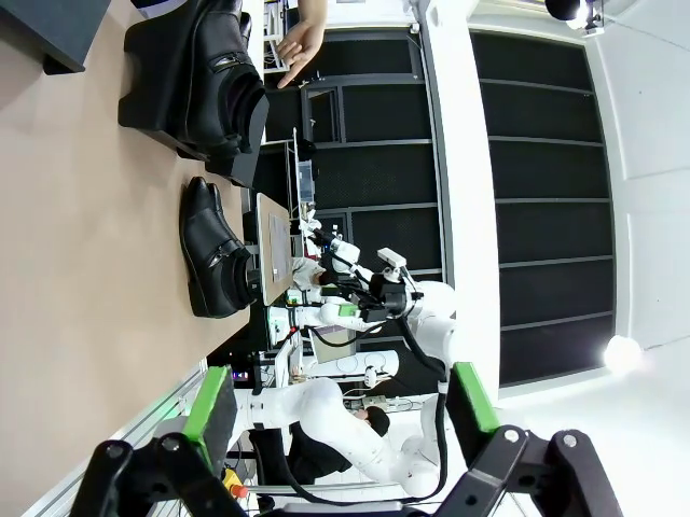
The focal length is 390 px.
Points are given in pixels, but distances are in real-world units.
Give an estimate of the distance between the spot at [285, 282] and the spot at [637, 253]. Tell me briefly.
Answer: They're about 4.53 m apart.
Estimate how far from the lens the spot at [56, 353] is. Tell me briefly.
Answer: 0.30 m, roughly.
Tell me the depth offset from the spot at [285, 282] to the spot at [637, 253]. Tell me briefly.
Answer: 1.51 m farther.
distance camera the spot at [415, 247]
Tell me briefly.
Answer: It's roughly 4.91 m from the lens.
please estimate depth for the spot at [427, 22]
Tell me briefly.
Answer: Roughly 4.29 m from the viewpoint.
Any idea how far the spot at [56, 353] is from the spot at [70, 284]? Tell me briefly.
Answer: Around 0.08 m.
